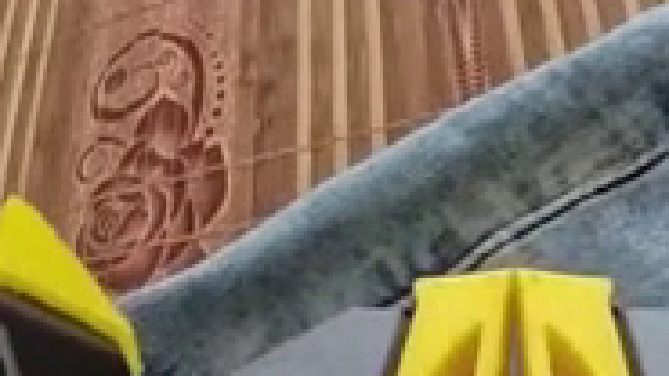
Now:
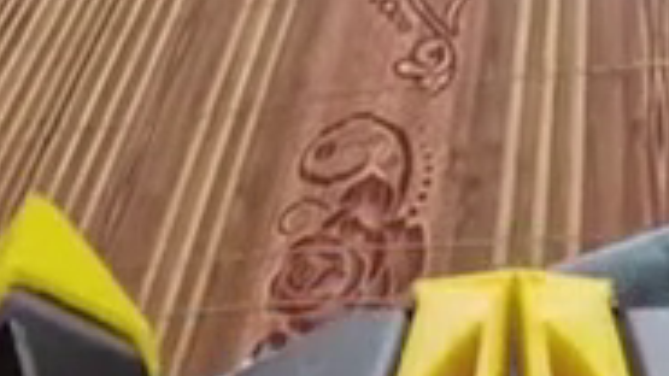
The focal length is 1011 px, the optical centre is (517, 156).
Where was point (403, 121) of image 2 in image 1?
[190, 31]
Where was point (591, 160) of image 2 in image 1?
[388, 36]
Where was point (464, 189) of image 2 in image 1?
[259, 95]
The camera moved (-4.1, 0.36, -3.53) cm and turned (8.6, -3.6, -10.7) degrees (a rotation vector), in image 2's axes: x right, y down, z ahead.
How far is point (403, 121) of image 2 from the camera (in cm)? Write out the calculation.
In image 1: (190, 31)
Lens distortion: too large to triangulate
Depth by eye ≈ 37.8 cm
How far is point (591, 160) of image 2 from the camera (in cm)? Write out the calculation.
In image 1: (388, 36)
Lens distortion: small
With the camera's turn undone = (388, 36) rotated by (-8.6, 3.6, 10.7) degrees = (463, 172)
Disparity in x = 463 - 591 = -128 px
Pixels from centre = 463 - 517 = -54 px
Depth = (focal length * move right - pixels from centre * move ahead) / disparity = (1011 * (-4.1) - (-54) * (-3.53)) / (-128) = (-4145.1 - 190.62) / (-128) = -4335.72 / (-128) = 33.9 cm
